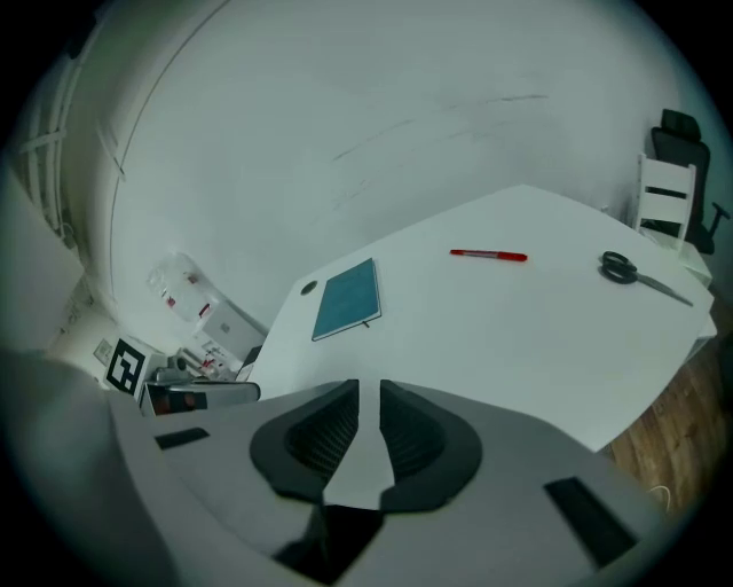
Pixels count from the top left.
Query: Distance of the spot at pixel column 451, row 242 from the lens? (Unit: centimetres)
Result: About 35.8 cm.
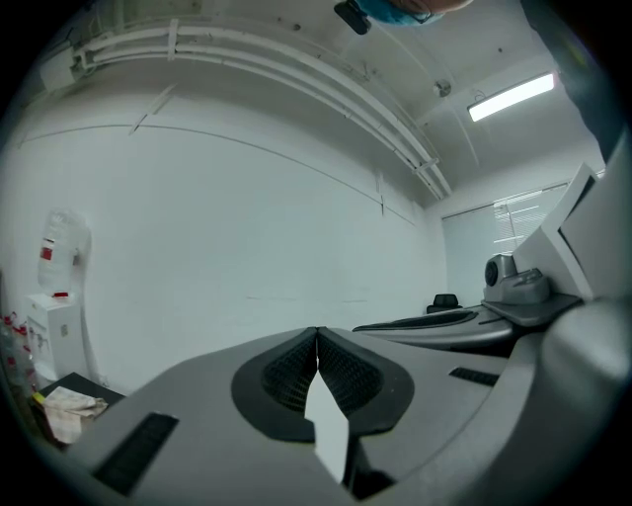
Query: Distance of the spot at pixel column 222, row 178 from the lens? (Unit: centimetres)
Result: About 82.5 cm.
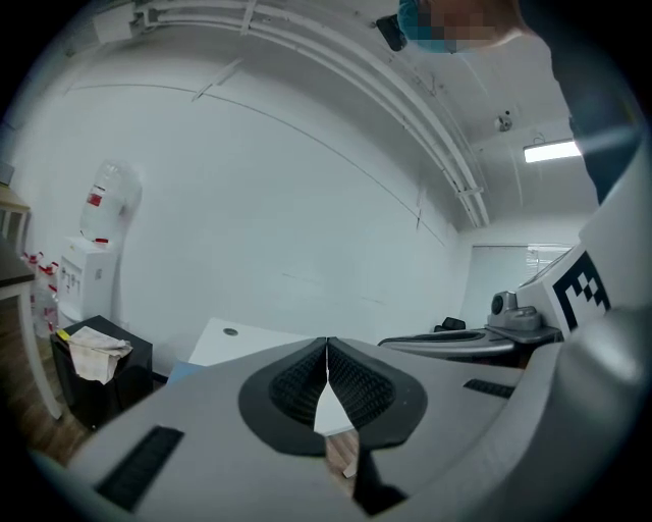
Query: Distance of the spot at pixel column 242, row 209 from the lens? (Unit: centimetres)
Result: About 88.1 cm.
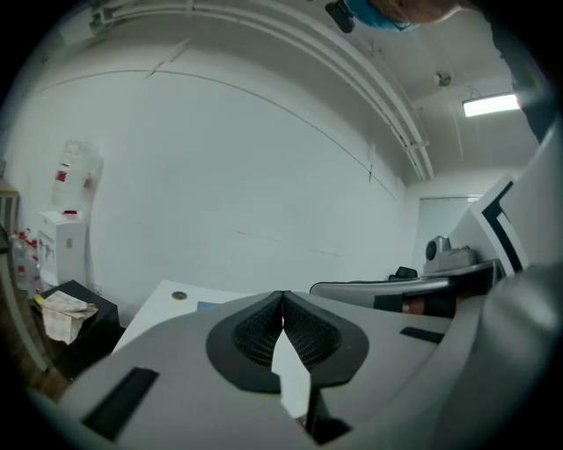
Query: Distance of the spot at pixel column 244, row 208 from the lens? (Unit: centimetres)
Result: About 86.1 cm.
